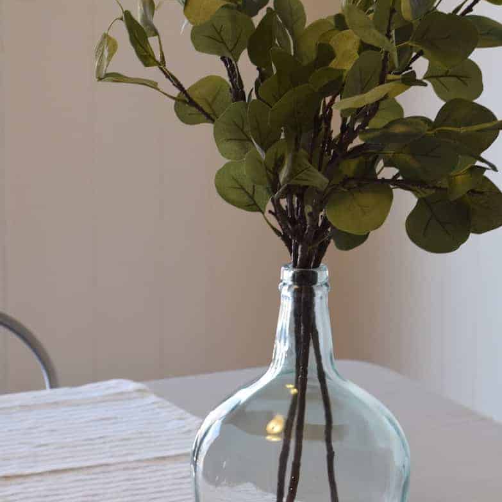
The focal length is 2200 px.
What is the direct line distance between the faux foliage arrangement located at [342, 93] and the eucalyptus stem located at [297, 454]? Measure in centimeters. 29.7 cm
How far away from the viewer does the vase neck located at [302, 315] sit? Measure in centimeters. 178.8 cm
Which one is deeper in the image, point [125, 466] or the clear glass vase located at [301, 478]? Point [125, 466]
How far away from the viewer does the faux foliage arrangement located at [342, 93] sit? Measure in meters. 1.718 m
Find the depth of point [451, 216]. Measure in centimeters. 174.4 cm
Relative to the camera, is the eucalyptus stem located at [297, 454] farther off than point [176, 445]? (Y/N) N
